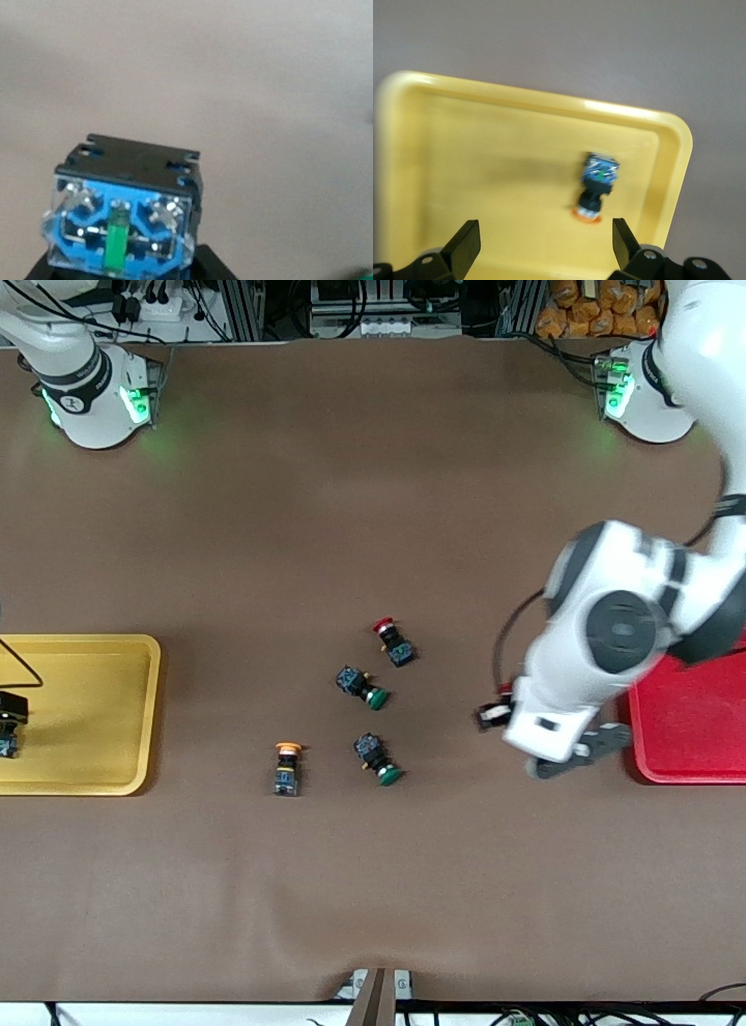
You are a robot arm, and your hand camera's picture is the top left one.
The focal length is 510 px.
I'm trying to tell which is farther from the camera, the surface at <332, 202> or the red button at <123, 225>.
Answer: the surface at <332, 202>
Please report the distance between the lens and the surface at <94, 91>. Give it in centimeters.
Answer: 30.9 cm
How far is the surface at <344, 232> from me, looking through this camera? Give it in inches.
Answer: 14.0 in
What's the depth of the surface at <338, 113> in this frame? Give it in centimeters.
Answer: 32.6 cm
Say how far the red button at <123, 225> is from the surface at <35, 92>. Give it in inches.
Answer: 8.1 in
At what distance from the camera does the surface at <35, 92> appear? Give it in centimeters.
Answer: 30.7 cm
